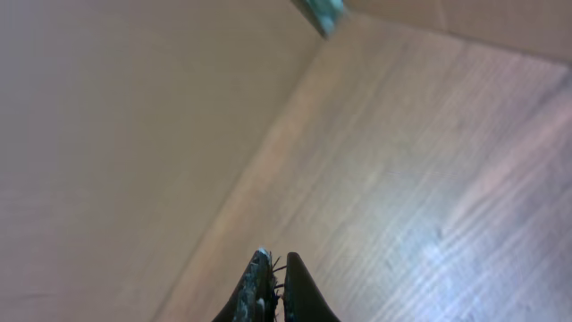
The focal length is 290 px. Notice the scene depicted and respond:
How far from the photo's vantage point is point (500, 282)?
34.1cm

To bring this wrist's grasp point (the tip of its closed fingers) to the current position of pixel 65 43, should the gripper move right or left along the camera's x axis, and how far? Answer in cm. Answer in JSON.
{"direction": "left", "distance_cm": 26.5}

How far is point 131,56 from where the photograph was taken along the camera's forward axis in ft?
1.31

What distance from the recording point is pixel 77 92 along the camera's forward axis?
1.256ft

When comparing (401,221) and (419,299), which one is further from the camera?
(401,221)

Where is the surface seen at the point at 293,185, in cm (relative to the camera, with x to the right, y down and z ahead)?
(2.0, 5.0, 56.1)

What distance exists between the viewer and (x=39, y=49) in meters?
0.34

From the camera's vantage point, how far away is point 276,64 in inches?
21.70

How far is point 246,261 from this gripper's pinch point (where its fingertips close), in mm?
524

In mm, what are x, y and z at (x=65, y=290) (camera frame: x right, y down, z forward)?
(-402, 241, 530)

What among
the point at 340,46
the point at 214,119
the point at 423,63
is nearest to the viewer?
the point at 423,63

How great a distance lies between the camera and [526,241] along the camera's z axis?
33.6cm

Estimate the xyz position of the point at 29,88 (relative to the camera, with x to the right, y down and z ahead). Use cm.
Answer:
(-31.1, -8.8, 35.2)

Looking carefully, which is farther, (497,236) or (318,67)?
(318,67)

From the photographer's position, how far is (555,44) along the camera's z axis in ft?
1.10

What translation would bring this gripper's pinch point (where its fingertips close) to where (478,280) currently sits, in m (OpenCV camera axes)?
(0.241, 0.114, 0.259)

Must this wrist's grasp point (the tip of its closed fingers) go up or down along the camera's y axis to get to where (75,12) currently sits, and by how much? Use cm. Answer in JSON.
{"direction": "up", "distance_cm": 20.9}

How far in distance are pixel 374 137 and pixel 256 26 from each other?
0.27 m

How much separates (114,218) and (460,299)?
55.1 cm

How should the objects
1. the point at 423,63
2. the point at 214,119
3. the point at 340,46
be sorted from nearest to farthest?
the point at 423,63
the point at 214,119
the point at 340,46

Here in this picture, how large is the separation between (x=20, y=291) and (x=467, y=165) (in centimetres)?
72.6

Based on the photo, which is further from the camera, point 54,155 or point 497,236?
point 54,155

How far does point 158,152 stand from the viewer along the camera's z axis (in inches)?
19.66

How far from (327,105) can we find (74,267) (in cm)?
55.1

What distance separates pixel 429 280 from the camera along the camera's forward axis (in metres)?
0.39

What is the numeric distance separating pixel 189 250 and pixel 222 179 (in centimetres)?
19.9

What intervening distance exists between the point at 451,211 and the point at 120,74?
1.619 feet
